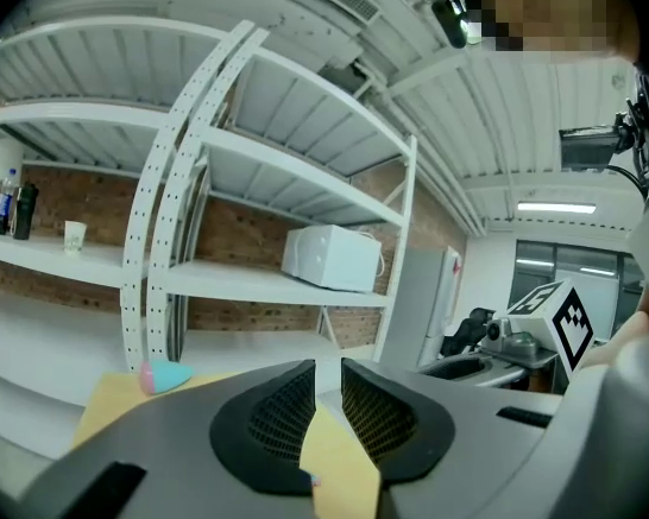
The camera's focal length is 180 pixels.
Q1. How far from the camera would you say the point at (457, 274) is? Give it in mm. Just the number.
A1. 1619

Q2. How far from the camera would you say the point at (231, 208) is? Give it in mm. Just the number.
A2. 1035

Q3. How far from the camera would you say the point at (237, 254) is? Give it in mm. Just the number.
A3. 1082

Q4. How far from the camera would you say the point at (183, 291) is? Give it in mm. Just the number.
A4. 407

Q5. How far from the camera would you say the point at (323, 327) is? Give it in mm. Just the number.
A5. 1366

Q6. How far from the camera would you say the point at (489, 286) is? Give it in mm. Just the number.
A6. 2979

